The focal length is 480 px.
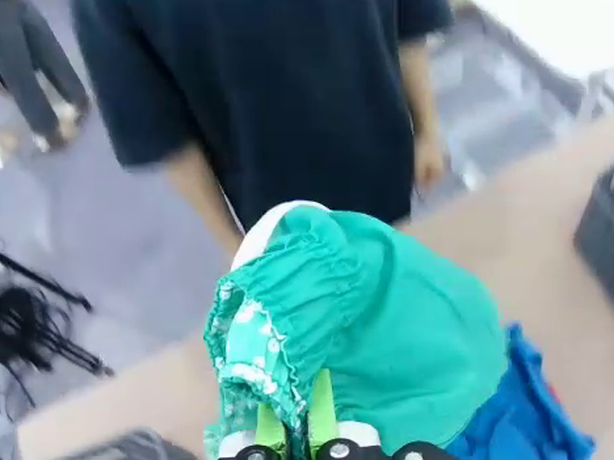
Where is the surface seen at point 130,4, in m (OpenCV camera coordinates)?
(-0.175, -0.228, 0.416)

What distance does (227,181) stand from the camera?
2.209 ft

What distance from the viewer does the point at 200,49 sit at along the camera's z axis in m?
0.466

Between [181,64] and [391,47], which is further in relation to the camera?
[391,47]

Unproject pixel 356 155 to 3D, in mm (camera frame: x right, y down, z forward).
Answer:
(69, -106, 664)

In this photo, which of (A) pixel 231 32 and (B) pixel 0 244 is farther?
(B) pixel 0 244

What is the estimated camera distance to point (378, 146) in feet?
2.230

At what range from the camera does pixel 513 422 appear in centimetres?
47.4

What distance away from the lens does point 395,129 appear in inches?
26.71

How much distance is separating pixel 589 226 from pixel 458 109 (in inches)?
56.34

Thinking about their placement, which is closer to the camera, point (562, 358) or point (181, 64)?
point (181, 64)

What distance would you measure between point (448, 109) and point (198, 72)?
158.7 cm

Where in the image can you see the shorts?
(387,323)

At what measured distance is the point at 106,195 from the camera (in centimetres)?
198.3

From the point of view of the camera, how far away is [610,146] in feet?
2.228

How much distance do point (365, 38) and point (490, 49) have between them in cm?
181.2

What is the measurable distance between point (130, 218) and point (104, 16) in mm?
1570

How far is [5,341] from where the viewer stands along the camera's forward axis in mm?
1376
